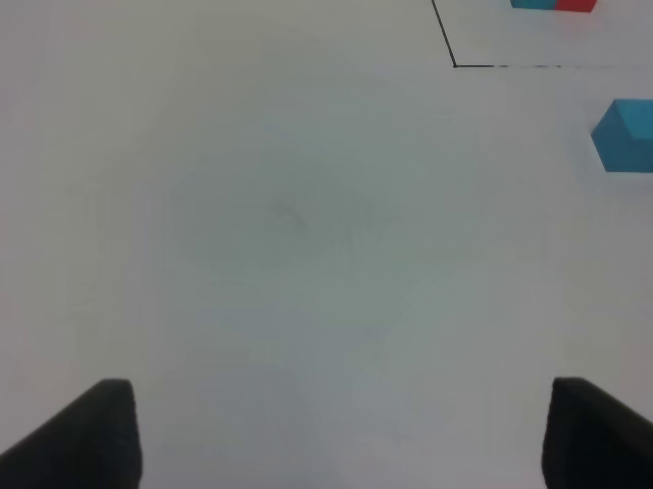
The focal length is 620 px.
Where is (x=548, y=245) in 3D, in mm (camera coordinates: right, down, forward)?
(147, -2, 424)

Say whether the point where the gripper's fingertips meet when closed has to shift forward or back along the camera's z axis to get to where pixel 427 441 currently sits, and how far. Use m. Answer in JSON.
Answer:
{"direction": "forward", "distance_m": 0.210}

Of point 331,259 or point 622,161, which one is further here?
point 622,161

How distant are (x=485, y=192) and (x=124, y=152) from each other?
0.843ft

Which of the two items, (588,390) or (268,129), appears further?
(268,129)

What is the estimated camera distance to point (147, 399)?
33.5 cm

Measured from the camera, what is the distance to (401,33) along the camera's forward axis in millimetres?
548

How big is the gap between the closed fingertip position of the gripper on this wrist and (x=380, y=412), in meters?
0.23

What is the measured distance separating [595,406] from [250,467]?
0.808ft

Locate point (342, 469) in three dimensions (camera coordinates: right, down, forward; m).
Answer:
(0.005, 0.114, 0.321)

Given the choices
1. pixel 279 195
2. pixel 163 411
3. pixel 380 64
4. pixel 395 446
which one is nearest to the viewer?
pixel 163 411

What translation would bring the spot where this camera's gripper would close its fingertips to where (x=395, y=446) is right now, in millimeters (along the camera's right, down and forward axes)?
(30, 76, 207)

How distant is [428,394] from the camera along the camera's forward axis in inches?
13.79

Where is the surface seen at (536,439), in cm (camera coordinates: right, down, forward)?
(3.3, 3.1, 10.1)

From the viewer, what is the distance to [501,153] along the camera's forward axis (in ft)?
1.55

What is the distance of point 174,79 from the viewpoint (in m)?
0.48

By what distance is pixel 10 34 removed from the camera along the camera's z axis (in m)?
0.50

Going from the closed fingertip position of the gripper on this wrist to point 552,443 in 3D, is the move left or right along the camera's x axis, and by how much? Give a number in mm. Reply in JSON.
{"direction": "right", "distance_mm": 30}

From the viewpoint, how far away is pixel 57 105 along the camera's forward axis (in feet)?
1.49

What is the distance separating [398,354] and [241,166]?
17.5cm

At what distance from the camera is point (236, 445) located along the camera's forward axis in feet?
1.06

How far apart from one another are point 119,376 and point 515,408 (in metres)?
0.27

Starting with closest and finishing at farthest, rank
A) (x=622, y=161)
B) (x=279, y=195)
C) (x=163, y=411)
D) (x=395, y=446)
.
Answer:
(x=163, y=411)
(x=395, y=446)
(x=279, y=195)
(x=622, y=161)

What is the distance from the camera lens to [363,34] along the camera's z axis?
0.54m

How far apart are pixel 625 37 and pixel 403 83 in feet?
0.76

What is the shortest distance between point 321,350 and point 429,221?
0.411 feet

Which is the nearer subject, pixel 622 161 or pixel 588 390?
pixel 588 390
